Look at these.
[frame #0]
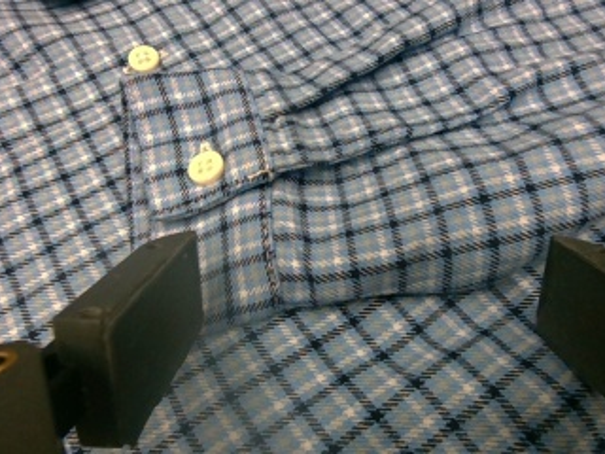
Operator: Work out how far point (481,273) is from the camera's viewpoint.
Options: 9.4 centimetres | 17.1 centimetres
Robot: 9.4 centimetres
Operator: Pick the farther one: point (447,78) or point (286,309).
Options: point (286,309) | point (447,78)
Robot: point (447,78)
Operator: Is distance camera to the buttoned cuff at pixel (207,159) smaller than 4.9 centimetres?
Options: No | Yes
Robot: No
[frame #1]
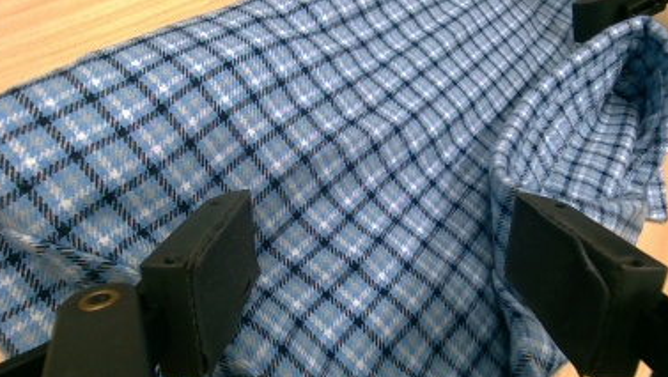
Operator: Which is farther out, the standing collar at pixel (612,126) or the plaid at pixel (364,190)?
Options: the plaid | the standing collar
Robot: the standing collar
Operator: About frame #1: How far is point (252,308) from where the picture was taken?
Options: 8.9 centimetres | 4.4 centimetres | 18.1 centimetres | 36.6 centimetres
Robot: 8.9 centimetres
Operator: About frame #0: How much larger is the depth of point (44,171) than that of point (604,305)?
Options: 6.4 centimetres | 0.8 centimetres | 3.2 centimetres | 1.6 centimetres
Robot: 6.4 centimetres
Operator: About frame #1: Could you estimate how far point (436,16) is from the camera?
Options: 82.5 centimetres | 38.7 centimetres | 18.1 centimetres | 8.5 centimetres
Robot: 18.1 centimetres
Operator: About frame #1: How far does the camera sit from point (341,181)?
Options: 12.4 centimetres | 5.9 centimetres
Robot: 12.4 centimetres
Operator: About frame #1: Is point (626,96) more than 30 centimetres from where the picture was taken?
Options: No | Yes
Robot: No
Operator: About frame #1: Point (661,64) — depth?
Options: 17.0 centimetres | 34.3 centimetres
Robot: 17.0 centimetres
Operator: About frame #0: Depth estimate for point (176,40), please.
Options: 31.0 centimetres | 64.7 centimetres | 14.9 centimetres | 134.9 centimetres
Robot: 14.9 centimetres
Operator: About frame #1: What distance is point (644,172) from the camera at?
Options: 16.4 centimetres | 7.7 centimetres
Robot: 16.4 centimetres
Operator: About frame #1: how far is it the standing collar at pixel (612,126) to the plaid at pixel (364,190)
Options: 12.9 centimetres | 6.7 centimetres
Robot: 12.9 centimetres
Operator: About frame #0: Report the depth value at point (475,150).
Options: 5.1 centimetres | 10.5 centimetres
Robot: 10.5 centimetres
